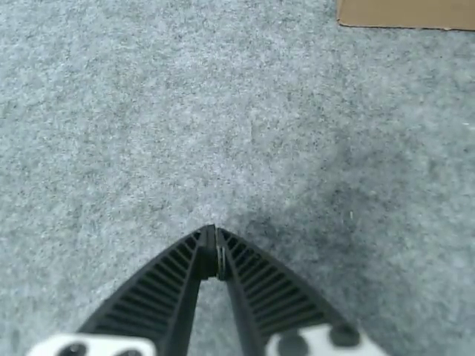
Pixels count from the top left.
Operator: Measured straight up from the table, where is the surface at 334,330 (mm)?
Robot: approximately 85 mm
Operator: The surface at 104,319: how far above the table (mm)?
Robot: approximately 82 mm
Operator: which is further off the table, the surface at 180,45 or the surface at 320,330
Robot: the surface at 320,330
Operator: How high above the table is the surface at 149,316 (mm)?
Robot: approximately 78 mm
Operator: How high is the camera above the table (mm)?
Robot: approximately 167 mm
